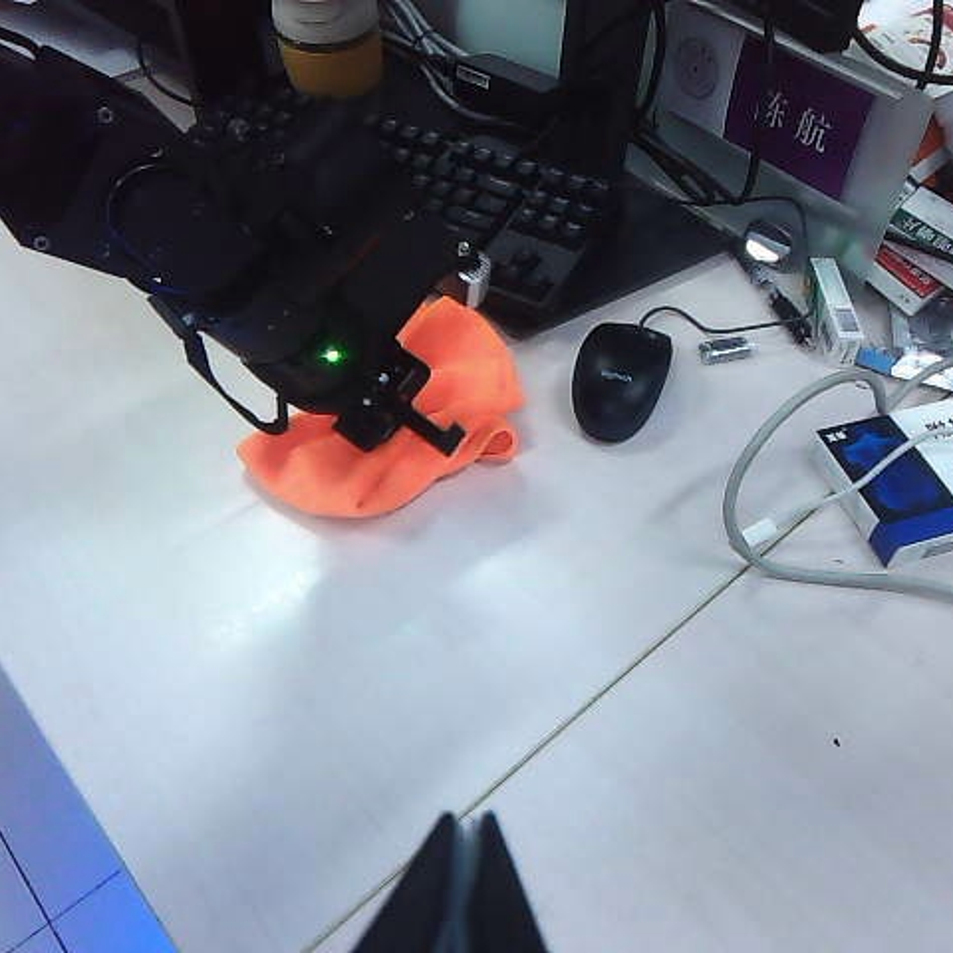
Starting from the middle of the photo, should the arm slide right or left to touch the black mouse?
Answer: Right.
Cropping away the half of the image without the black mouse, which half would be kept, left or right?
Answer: Right.
